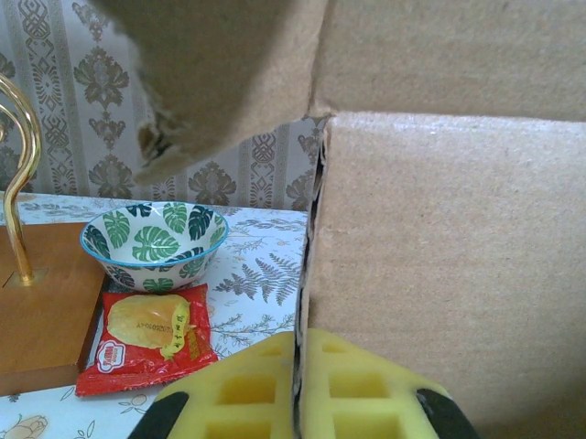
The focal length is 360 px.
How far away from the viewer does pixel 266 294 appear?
33.3cm

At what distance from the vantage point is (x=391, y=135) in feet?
0.228

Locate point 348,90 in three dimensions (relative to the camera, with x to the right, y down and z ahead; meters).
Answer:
(0.009, -0.024, 0.065)

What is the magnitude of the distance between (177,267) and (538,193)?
249 millimetres

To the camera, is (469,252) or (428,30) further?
(469,252)

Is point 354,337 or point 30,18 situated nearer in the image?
point 354,337

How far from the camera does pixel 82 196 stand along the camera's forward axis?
0.519 metres

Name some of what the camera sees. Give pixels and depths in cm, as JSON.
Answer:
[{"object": "upright cardboard wall", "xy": [450, 256], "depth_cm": 8.7}]

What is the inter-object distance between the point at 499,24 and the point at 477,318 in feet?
0.244

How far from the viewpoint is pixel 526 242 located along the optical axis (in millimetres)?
87

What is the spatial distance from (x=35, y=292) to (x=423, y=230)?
310 mm

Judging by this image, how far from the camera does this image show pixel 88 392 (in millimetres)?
214

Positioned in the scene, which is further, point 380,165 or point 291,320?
point 291,320

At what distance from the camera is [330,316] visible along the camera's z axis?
0.092 metres

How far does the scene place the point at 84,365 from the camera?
23.1 cm

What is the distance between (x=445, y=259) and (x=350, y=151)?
0.039m

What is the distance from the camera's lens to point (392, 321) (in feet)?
0.316

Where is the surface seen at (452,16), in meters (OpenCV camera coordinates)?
(0.027, -0.035, 0.060)
